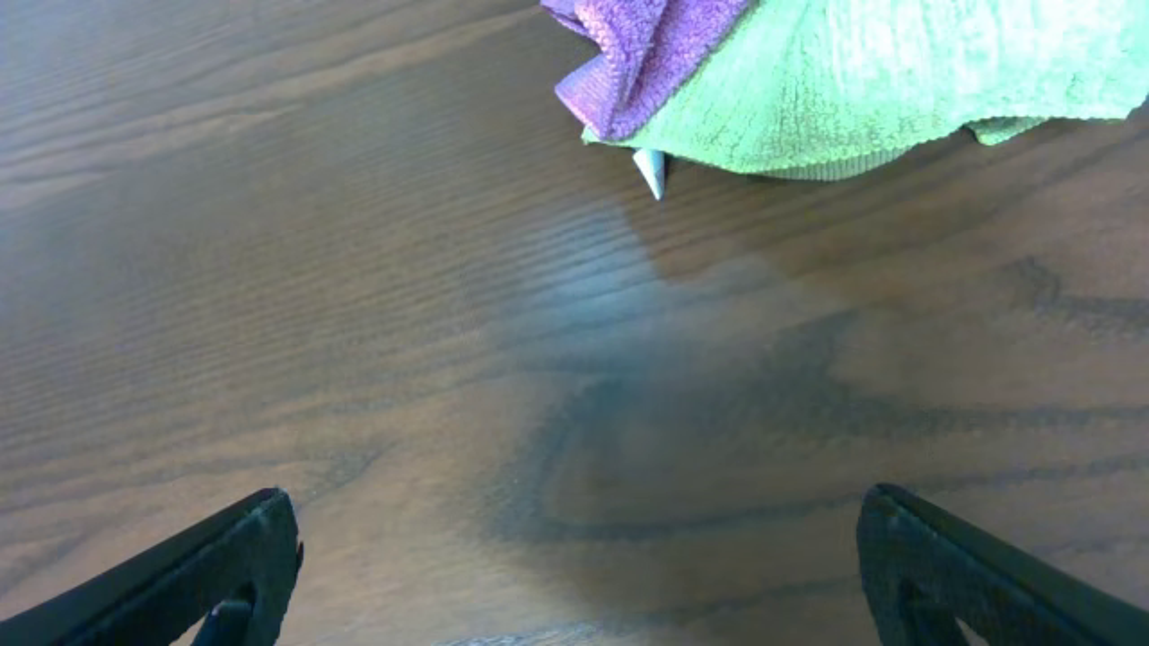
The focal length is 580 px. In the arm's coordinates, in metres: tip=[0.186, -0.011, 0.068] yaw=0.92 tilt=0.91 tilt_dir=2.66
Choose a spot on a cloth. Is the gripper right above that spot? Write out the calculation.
Cloth: at (656, 36)
Spot straight below the gripper: (629, 567)
Error right in the picture ≈ 0.021 m
Error up in the picture ≈ 0.143 m
Picture right, in the arm's axes = (cos(yaw), sin(yaw)) = (cos(0.92), sin(0.92)) = (0.606, 0.796)
Picture up, in the arm's axes = (-sin(yaw), cos(yaw)) = (-0.796, 0.606)
Move = error right × picture right + error up × picture up = 0.021 × (0.606, 0.796) + 0.143 × (-0.796, 0.606) = (-0.101, 0.103) m
Target = tip + move = (0.186, -0.011) + (-0.101, 0.103) = (0.085, 0.092) m
Length of the move = √((-0.101)² + 0.103²) = 0.144 m
Lined up (within 0.02 m)? 0.144 ≥ 0.02, so no
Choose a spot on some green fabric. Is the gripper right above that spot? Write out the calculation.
Green fabric: at (839, 79)
Spot straight below the gripper: (629, 567)
Error right in the picture ≈ 0.069 m
Error up in the picture ≈ 0.121 m
Picture right, in the arm's axes = (cos(yaw), sin(yaw)) = (cos(0.92), sin(0.92)) = (0.606, 0.796)
Picture up, in the arm's axes = (-sin(yaw), cos(yaw)) = (-0.796, 0.606)
Move = error right × picture right + error up × picture up = 0.069 × (0.606, 0.796) + 0.121 × (-0.796, 0.606) = (-0.055, 0.128) m
Target = tip + move = (0.186, -0.011) + (-0.055, 0.128) = (0.131, 0.117) m
Length of the move = √((-0.055)² + 0.128²) = 0.139 m
Lined up (within 0.02 m)? 0.139 ≥ 0.02, so no
